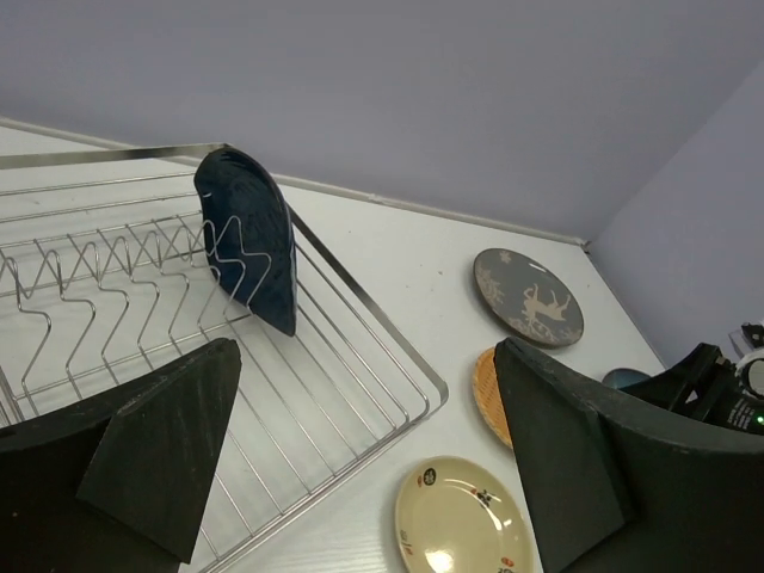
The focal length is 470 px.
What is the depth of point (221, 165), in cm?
48.5
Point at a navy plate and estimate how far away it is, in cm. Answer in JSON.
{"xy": [245, 209], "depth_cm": 49.1}
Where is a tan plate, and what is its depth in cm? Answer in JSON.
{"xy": [460, 524], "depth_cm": 46.5}
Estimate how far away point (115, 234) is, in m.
0.54
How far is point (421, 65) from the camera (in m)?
0.68
